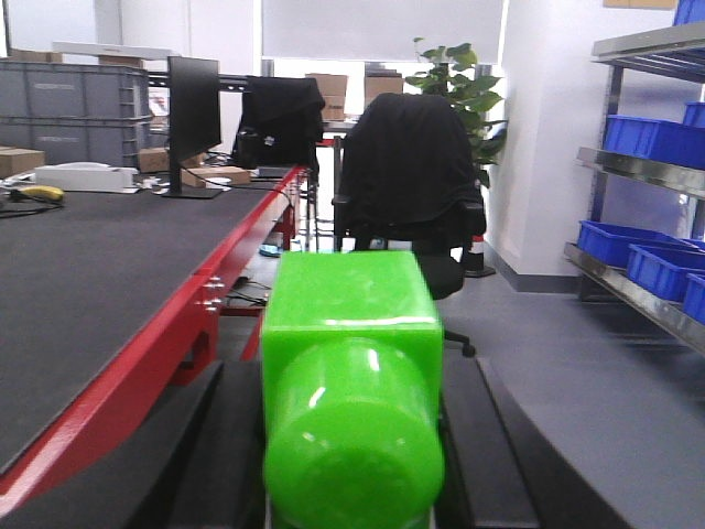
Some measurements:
I want to know how far the dark grey belt located at <88, 266> is from the camera. [centimetres] Tell me briefly.
Answer: Approximately 113 cm.
What's the distance from my viewpoint to the bright green block located at <349, 320>? [centimetres] Tell me briefly.
Answer: 9 cm from the camera.
how far away is pixel <531, 352> from the bright green block located at <349, 320>
[centimetres] Tell me briefly.
Answer: It's about 243 cm.
Hey, which is nearer the camera, pixel <701, 352> or pixel <531, 352>? Tell me briefly.
Answer: Pixel <701, 352>, I think.
